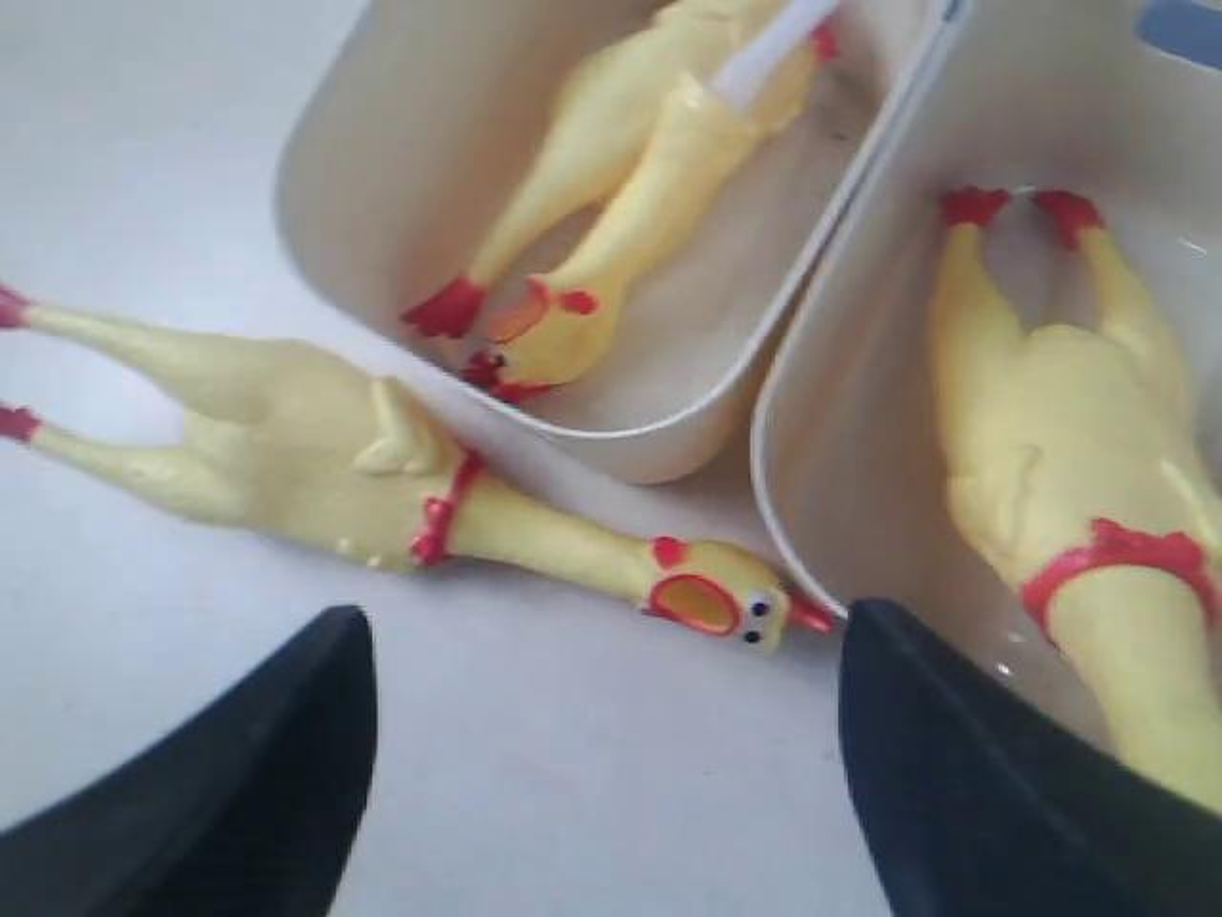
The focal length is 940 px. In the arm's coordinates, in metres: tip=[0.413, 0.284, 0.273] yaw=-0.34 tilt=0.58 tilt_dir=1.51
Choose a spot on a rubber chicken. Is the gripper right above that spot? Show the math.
Rubber chicken: pixel (308, 449)
Where the gripper would land: (708, 632)
Error right in the picture ≈ -0.159 m
Error up in the picture ≈ 0.069 m
Picture right, in the arm's axes = (cos(yaw), sin(yaw)) = (cos(-0.34), sin(-0.34)) = (0.943, -0.333)
Picture up, in the arm's axes = (-sin(yaw), cos(yaw)) = (0.333, 0.943)
Move = error right * picture right + error up * picture up = -0.159 * (0.943, -0.333) + 0.069 * (0.333, 0.943) = (-0.127, 0.118) m
New position = tip + move = (0.413, 0.284) + (-0.127, 0.118) = (0.286, 0.402) m
Length of the move = sqrt((-0.127)^2 + 0.118^2) = 0.173 m
Lined up (within 0.02 m)? 0.173 >= 0.02, so no
